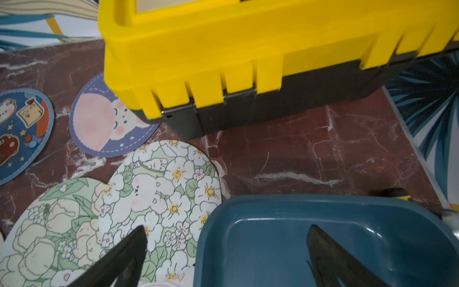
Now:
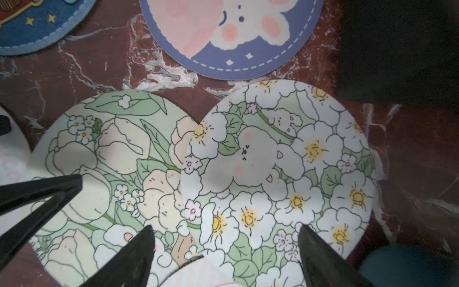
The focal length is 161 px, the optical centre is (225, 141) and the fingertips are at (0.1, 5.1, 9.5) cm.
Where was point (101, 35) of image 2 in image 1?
[50, 157]
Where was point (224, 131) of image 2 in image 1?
[122, 183]
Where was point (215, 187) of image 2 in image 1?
[120, 219]
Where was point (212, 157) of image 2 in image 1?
[117, 201]
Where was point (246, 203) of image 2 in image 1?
[142, 222]
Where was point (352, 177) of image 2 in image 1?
[203, 181]
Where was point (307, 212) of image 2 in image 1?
[182, 213]
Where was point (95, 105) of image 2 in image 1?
[46, 196]
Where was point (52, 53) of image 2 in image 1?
[21, 176]
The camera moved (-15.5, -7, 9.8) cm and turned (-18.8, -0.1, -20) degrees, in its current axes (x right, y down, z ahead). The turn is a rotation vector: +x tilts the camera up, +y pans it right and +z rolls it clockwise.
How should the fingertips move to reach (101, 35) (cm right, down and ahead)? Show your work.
Same point in image 1: (50, 157)
Lens distortion: small
With the camera's turn undone = (50, 157) rotated by (18.8, 0.1, 20) degrees = (50, 37)
Parallax in x = 50 - 101 = -51 px
Pixels from centre = 50 - 225 = -175 px
Depth = (focal length × move right - pixels from centre × move ahead) / parallax = (161 × (-15.5) - (-175) × 9.8) / (-51) = (-2495.5 - (-1715)) / (-51) = -780.5 / (-51) = 15.3 cm
Right of the camera ≈ -11.7 cm
Down from the camera ≈ -9.3 cm
From the fingertips = (right, down, depth) - fingertips = (-11.7, -9.3, 15.3) - (0.1, 5.1, 9.5) = (-11.8, -14.4, 5.8) cm
Between the fingers? no
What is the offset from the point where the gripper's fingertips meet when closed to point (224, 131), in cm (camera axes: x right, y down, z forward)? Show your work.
Same point in image 1: (122, 183)
Lens distortion: small
With the camera's turn undone = (122, 183) rotated by (18.8, 0.1, 20) degrees = (123, 93)
Parallax in x = 123 - 224 = -101 px
Pixels from centre = 123 - 225 = -102 px
Depth = (focal length × move right - pixels from centre × move ahead) / parallax = (161 × (-15.5) - (-102) × 9.8) / (-101) = (-2495.5 - (-999.6)) / (-101) = -1495.9 / (-101) = 14.8 cm
Right of the camera = (x - centre x) × depth / focal length = (224 - 225) × 14.8 / 161 = -0.1 cm
Down from the camera = (y - centre y) × depth / focal length = (131 - 141) × 14.8 / 161 = -0.9 cm
From the fingertips = (right, down, depth) - fingertips = (-0.1, -0.9, 14.8) - (0.1, 5.1, 9.5) = (-0.2, -6.0, 5.3) cm
Between the fingers? no
